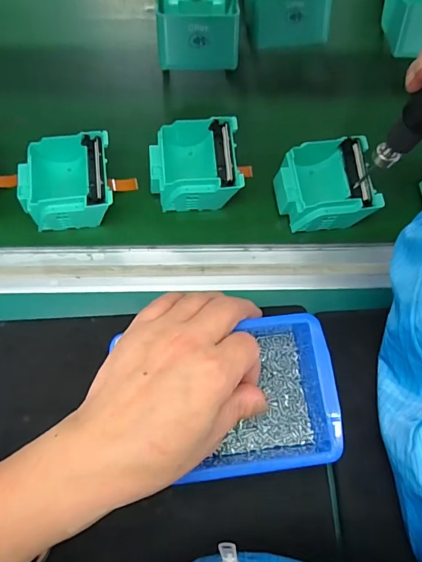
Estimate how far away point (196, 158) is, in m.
0.350
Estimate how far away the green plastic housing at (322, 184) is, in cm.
36.5
